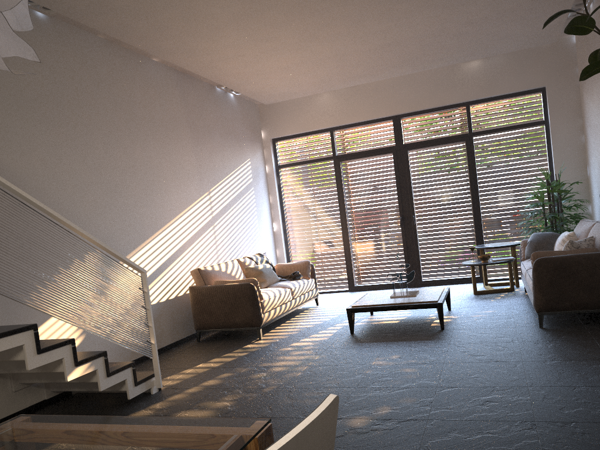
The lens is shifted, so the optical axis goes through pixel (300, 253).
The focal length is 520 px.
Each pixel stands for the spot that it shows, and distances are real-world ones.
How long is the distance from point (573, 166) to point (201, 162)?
5502mm

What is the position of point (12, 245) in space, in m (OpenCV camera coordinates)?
(-1.78, -0.05, 3.21)

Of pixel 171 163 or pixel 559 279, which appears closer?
pixel 559 279

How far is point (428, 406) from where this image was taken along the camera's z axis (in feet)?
11.1

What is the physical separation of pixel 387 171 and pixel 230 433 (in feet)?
25.8

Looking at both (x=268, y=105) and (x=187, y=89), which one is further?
(x=268, y=105)

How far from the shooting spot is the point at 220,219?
7659 mm

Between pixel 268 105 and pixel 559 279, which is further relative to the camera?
pixel 268 105

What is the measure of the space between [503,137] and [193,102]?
482cm

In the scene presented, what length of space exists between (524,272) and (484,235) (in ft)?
7.35

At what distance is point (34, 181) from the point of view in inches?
180

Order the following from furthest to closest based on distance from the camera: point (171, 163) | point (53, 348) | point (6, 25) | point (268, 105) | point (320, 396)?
1. point (268, 105)
2. point (171, 163)
3. point (320, 396)
4. point (53, 348)
5. point (6, 25)

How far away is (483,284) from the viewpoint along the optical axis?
821cm

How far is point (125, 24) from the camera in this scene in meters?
5.04

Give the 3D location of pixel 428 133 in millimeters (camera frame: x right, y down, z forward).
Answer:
(2124, -1995, 8606)

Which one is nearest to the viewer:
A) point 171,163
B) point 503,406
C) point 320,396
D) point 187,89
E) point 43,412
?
point 503,406

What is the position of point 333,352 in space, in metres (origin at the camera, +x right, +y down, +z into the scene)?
(0.32, 0.97, 5.09)

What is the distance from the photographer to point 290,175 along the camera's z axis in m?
9.49

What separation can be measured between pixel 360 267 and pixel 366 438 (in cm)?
628

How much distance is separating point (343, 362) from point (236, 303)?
1.88 m

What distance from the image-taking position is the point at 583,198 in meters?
7.76

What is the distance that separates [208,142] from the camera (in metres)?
7.57

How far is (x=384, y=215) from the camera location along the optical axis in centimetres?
898
